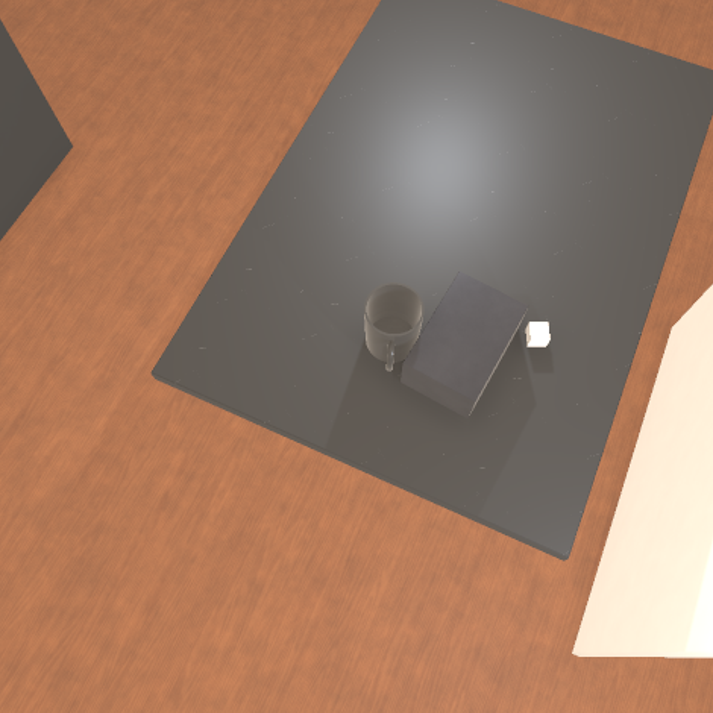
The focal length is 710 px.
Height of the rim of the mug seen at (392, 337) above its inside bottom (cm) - 10.0 centimeters
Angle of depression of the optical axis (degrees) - 67 deg
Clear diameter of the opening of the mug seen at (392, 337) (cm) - 7.9 centimeters
